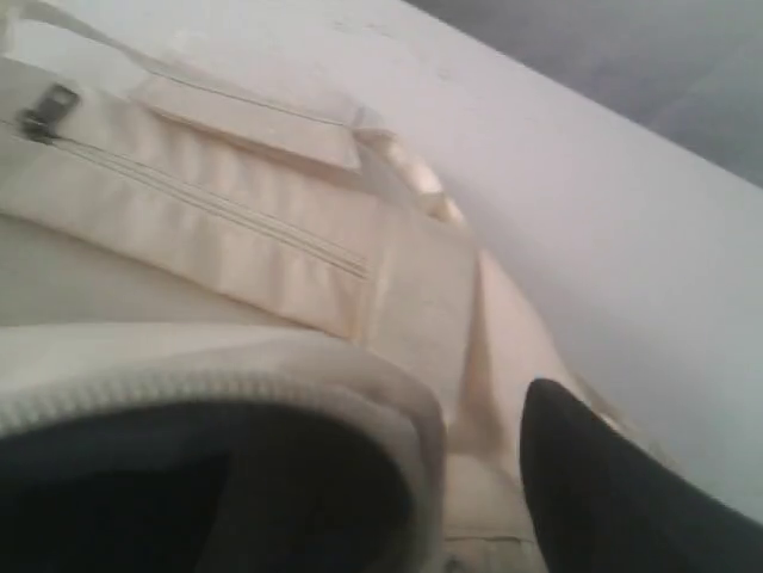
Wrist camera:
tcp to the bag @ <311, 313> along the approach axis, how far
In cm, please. 12.4
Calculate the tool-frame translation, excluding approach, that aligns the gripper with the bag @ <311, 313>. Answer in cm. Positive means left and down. 2.7, 3.5
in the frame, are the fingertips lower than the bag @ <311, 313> yes
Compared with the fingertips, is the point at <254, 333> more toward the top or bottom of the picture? top
